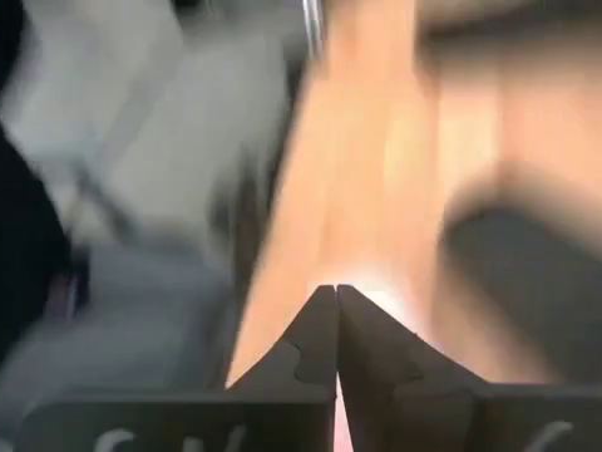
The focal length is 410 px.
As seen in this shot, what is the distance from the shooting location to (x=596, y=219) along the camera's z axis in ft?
0.807

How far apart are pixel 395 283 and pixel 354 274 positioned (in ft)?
0.106

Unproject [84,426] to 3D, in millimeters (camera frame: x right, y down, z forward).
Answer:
(-19, 17, 35)

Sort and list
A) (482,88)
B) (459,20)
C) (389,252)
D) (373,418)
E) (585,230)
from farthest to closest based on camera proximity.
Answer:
(459,20), (482,88), (389,252), (585,230), (373,418)

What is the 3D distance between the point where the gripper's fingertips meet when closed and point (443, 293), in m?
0.178

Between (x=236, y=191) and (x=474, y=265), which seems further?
(x=236, y=191)

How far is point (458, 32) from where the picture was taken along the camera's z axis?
0.375 meters

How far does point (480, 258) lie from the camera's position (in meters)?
0.265

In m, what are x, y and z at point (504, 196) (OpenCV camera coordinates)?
(0.140, -0.020, 0.278)

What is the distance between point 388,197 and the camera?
32.1 centimetres

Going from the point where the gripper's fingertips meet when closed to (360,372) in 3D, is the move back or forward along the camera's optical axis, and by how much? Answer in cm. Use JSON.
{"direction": "back", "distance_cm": 3.1}

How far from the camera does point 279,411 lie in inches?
1.38

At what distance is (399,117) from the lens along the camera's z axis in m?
0.358

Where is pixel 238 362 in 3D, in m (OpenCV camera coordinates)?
(-0.047, 0.103, 0.307)

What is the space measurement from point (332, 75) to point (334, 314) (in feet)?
1.264

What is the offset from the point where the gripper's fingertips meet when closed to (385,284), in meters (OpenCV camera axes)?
(0.048, 0.022, 0.177)

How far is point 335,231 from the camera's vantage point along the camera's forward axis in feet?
1.073

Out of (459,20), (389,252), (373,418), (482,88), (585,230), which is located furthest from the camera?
(459,20)

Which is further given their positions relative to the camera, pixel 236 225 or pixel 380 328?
pixel 236 225

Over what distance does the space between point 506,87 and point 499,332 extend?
0.198 m

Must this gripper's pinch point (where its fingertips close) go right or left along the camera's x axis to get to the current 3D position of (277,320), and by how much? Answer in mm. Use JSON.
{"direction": "left", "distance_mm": 29}

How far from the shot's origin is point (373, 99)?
38.3 cm

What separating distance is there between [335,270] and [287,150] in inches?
5.81

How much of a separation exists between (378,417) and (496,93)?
324 mm

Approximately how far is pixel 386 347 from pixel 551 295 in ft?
0.692

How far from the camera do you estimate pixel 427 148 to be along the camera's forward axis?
1.075 ft
